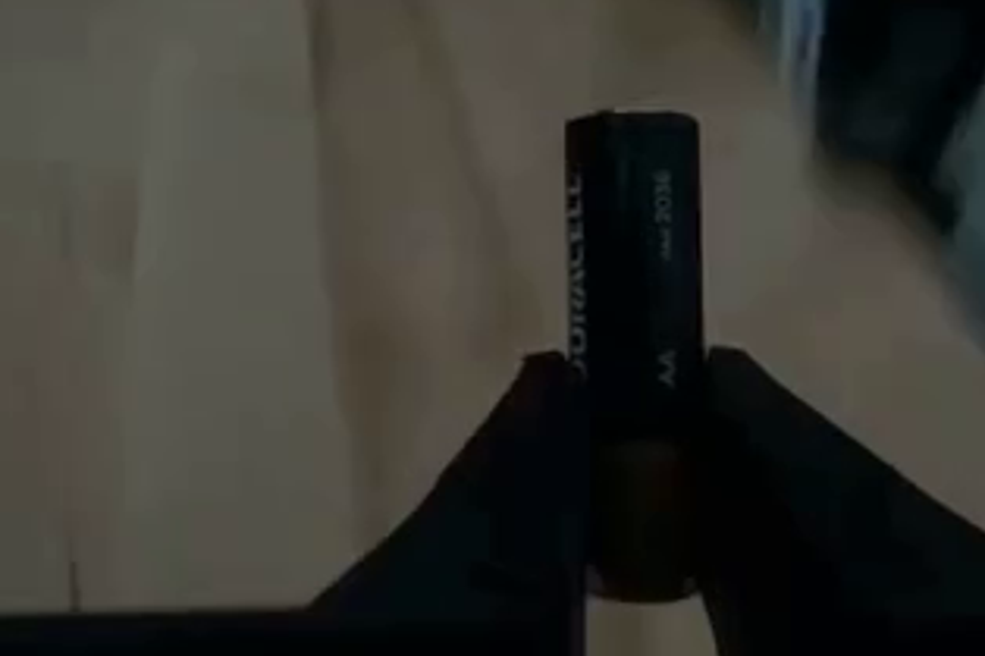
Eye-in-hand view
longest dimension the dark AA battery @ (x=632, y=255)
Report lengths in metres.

0.047 m

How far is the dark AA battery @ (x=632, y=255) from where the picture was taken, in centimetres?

10.3 cm

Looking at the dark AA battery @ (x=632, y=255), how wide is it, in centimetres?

1.4 cm

